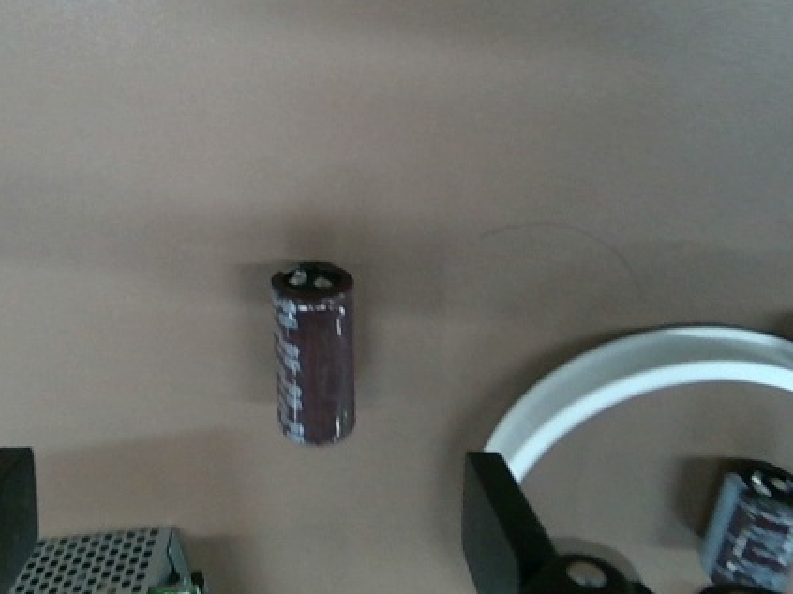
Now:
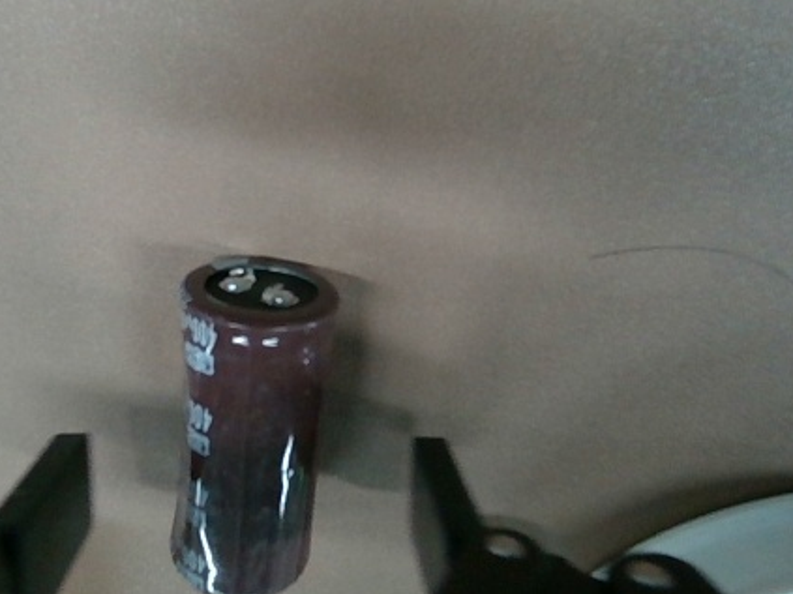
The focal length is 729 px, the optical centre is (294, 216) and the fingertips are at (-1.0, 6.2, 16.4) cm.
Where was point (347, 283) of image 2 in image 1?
[355, 270]
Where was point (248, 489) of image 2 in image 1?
[322, 387]
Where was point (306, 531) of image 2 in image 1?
[352, 405]
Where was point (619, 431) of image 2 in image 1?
[509, 326]
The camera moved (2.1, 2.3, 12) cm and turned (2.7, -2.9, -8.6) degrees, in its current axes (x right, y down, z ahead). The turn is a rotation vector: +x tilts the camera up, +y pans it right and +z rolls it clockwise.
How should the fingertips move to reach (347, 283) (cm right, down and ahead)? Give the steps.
In image 1: (355, 270)
Lens distortion: small
Without the rotation = (355, 270) rotated by (-2.7, 2.9, 8.6) degrees = (381, 316)
Shift in x = 381 − 347 = 34 px
Pixels from centre = 381 − 294 = 87 px
Depth = (focal length × move right − pixels from centre × move ahead) ÷ shift = (729 × 2.1 − 87 × 12) ÷ 34 = (1530.9 − 1044) ÷ 34 = 486.9 ÷ 34 = 14.3 cm
Right of the camera = (x − centre x) × depth ÷ focal length = (347 − 294) × 14.3 ÷ 729 = 1.0 cm
Down from the camera = (y − centre y) × depth ÷ focal length = (283 − 216) × 14.3 ÷ 729 = 1.3 cm
From the fingertips = (right, down, depth) − fingertips = (1.0, 1.3, 14.3) − (-1.0, 6.2, 16.4) = (2.0, -4.9, -2.1) cm
Would the fingertips close on that exact spot? no
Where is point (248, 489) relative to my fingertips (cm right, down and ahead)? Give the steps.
In image 1: (322, 387)
Lens distortion: small
Without the rotation = (322, 387) rotated by (-2.7, 2.9, 8.6) degrees = (331, 429)
Shift in x = 331 − 248 = 83 px
Pixels from centre = 331 − 294 = 37 px
Depth = (focal length × move right − pixels from centre × move ahead) ÷ shift = (729 × 2.1 − 37 × 12) ÷ 83 = (1530.9 − 444) ÷ 83 = 1086.9 ÷ 83 = 13.1 cm
Right of the camera = (x − centre x) × depth ÷ focal length = (248 − 294) × 13.1 ÷ 729 = -0.8 cm
Down from the camera = (y − centre y) × depth ÷ focal length = (489 − 216) × 13.1 ÷ 729 = 4.9 cm
From the fingertips = (right, down, depth) − fingertips = (-0.8, 4.9, 13.1) − (-1.0, 6.2, 16.4) = (0.2, -1.3, -3.3) cm
Would the fingertips close on that exact spot? maybe
